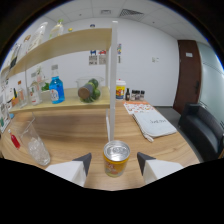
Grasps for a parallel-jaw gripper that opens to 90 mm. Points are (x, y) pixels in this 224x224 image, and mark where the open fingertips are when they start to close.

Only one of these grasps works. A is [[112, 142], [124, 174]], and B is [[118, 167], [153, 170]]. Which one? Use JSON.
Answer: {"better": "A", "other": "finger_hits_object"}

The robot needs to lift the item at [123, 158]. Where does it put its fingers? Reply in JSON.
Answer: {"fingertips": [[98, 155], [132, 158]]}

